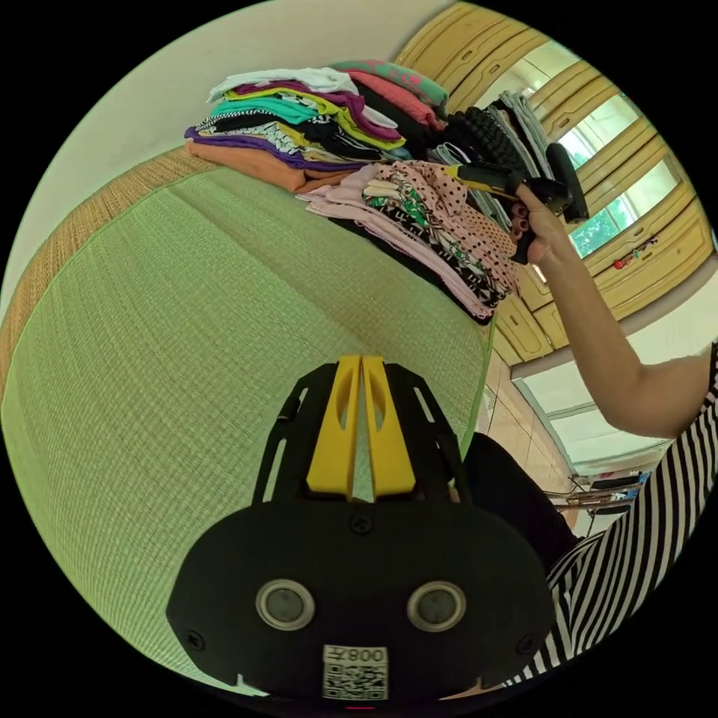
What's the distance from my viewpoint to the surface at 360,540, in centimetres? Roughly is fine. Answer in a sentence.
From the lens, the surface at 360,540 is about 4 centimetres away.
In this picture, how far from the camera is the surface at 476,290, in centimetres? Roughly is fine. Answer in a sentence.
The surface at 476,290 lies at roughly 52 centimetres from the camera.
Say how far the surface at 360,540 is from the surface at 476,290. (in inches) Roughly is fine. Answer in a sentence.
Measured in 3D, the distance from the surface at 360,540 to the surface at 476,290 is 25 inches.
